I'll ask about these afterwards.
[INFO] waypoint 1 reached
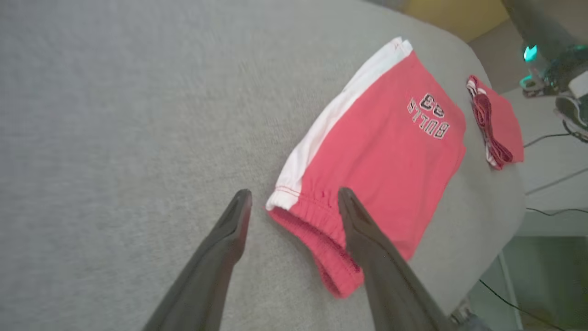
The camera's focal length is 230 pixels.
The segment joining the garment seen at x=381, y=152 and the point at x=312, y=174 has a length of 95 mm.
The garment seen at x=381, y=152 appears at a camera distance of 226 mm.
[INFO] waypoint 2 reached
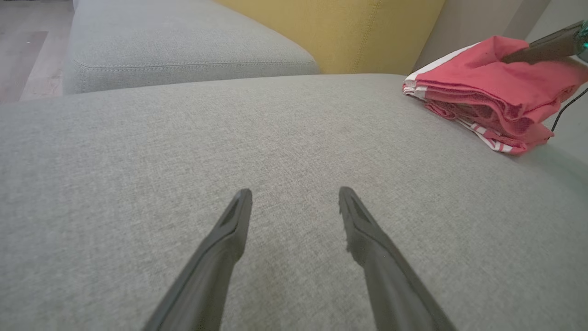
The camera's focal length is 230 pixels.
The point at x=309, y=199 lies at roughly 139 mm from the camera.
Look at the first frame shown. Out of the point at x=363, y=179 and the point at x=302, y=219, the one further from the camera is the point at x=363, y=179.
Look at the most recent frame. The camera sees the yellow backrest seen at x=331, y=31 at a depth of 611 mm.
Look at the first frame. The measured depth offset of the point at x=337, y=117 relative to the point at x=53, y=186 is 90 mm.
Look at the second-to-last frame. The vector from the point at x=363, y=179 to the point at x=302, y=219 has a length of 81 mm.
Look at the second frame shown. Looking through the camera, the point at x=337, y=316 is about 95 mm away.
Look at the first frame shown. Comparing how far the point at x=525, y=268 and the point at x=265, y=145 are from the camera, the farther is the point at x=525, y=268.
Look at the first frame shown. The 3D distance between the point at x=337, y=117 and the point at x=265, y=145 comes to 75 mm.
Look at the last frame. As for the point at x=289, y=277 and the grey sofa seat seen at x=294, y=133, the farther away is the grey sofa seat seen at x=294, y=133.
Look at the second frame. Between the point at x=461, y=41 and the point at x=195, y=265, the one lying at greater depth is the point at x=461, y=41.
